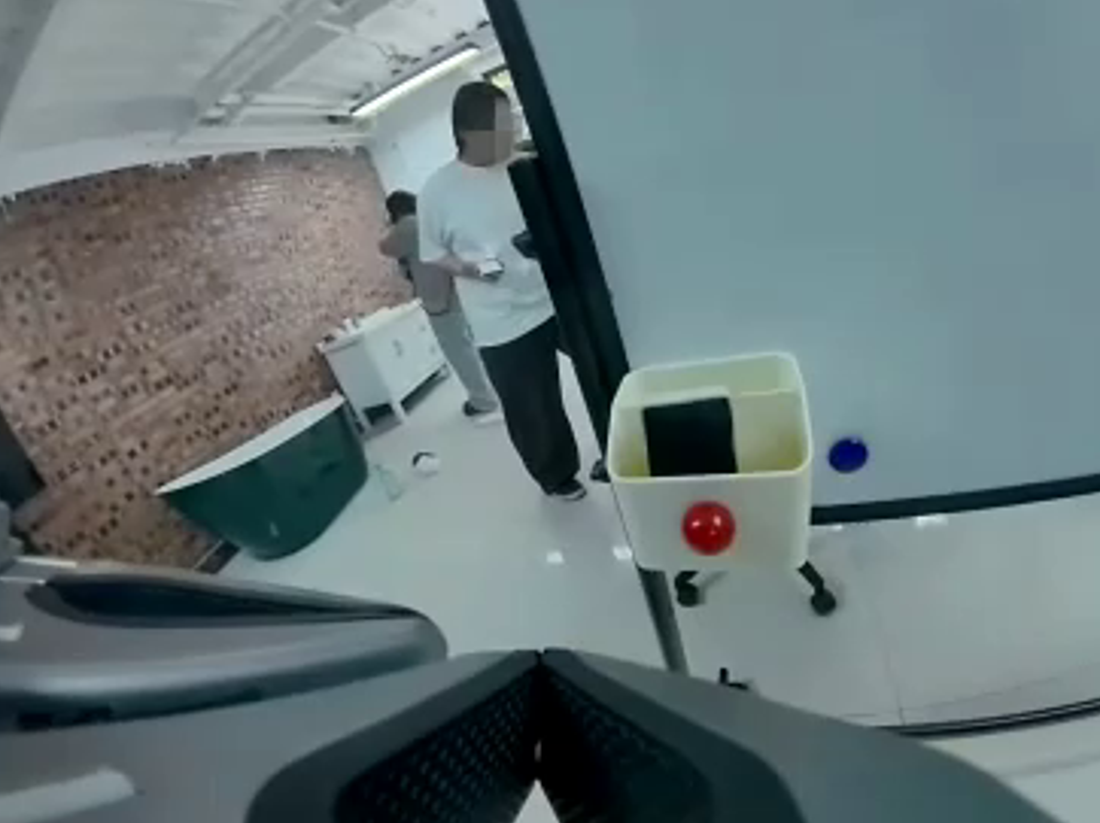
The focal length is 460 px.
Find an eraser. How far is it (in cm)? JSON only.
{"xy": [691, 435], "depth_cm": 28.7}
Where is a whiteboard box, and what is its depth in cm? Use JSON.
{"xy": [767, 523], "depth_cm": 23.3}
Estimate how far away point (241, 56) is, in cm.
196.3
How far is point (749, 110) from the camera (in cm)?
21.0
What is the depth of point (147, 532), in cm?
211.6
